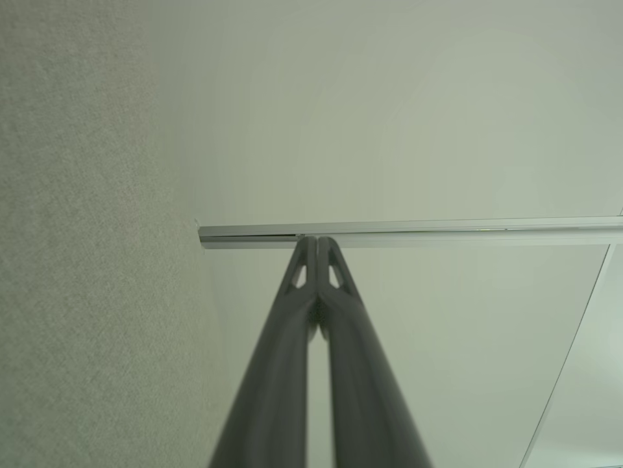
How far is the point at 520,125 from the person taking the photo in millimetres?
631

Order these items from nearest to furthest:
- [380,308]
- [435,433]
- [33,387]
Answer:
[33,387], [380,308], [435,433]

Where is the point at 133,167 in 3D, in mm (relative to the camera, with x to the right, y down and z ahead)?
(-155, -59, 281)

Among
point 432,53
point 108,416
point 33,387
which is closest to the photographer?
point 33,387

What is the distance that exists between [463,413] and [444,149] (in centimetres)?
89.2

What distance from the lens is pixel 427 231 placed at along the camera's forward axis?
2.504 feet

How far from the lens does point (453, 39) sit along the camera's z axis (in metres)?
0.566

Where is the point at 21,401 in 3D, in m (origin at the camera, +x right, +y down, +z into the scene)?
(-0.150, 0.087, 0.167)

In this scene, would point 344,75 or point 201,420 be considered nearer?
point 201,420

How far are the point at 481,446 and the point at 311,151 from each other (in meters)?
1.200

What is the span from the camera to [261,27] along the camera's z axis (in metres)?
0.578

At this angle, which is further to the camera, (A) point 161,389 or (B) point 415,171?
(B) point 415,171

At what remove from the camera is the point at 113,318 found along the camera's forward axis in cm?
24.3

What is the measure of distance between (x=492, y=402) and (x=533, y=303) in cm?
39.4

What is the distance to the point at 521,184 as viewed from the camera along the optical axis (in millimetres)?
693

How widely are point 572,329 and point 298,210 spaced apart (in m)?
0.852

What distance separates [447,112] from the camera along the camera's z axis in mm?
630

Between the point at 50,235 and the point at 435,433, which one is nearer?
the point at 50,235

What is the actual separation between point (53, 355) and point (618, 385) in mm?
1402

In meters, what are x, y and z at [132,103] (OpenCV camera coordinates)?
(-0.160, -0.118, 0.287)

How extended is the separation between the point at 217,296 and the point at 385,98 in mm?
644

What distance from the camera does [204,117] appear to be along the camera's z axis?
2.160ft

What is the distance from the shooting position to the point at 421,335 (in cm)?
91.5
